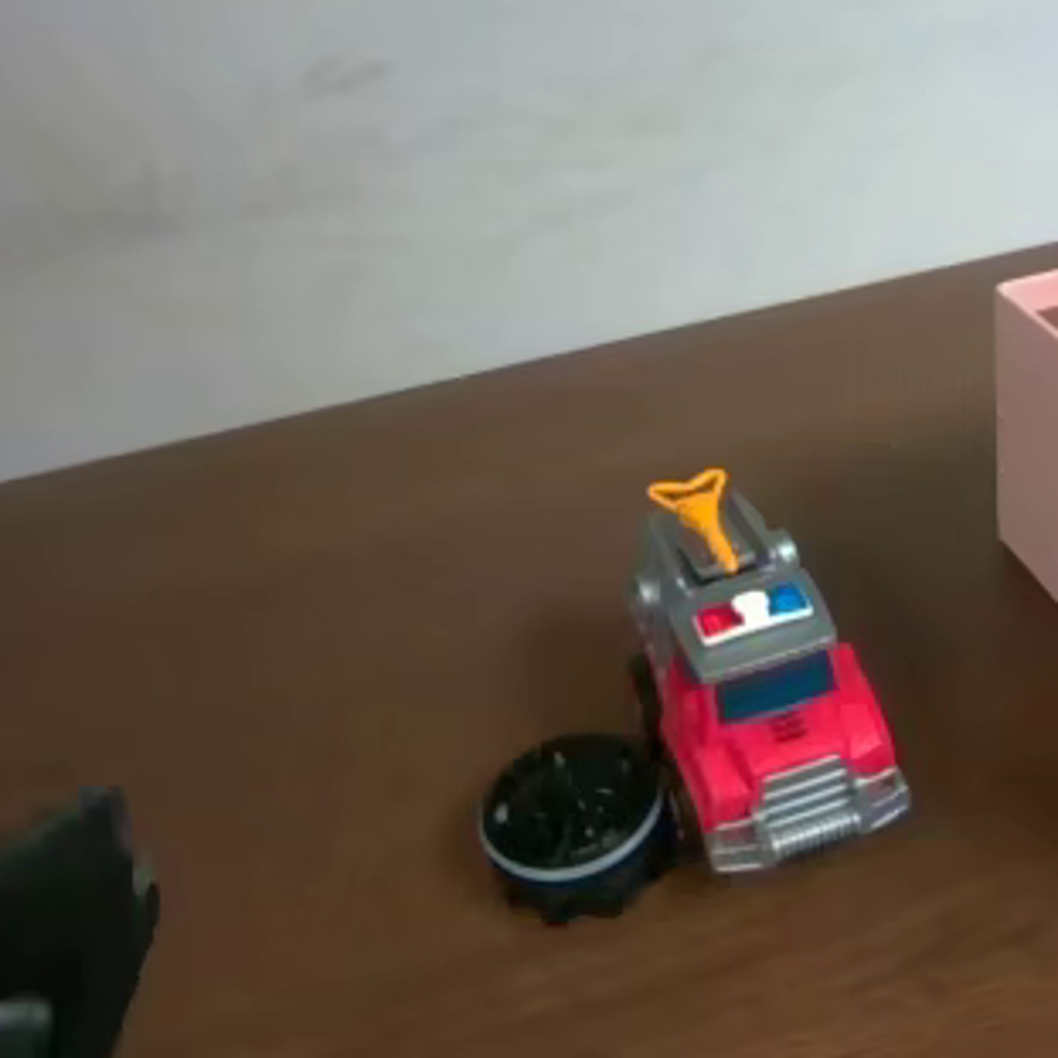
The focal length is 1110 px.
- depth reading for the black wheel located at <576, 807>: 30.6 centimetres
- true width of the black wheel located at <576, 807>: 5.2 centimetres
